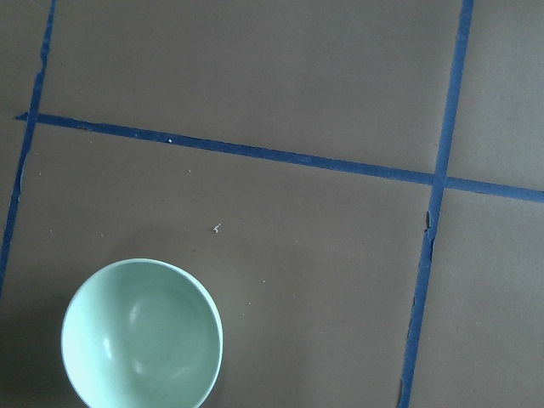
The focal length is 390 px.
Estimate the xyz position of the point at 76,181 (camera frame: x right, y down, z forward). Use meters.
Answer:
(-0.194, -0.021, 0.390)

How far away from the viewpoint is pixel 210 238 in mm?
371

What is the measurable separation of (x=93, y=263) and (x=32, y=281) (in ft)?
0.22

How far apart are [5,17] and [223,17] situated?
0.23 m

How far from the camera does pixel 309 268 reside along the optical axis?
360mm

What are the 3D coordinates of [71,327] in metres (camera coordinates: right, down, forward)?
(-0.169, 0.105, 0.329)

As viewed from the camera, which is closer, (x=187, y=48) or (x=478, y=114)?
(x=478, y=114)

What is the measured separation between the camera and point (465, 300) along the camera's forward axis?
34.3cm

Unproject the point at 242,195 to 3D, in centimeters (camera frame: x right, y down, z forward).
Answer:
(-2.9, -0.6, 37.0)

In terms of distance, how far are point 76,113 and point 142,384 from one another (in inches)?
10.57

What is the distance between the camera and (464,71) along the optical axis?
351mm

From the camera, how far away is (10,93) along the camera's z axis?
40.3cm

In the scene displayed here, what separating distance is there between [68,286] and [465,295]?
372 millimetres

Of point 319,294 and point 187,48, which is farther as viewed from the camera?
point 187,48

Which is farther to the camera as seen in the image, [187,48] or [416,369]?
[187,48]

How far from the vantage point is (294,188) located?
36.4 cm

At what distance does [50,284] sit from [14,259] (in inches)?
1.85

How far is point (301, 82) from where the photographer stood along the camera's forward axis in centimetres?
36.8

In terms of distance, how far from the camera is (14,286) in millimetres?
393

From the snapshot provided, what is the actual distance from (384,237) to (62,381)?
0.34 m

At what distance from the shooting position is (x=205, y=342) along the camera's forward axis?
0.35 meters
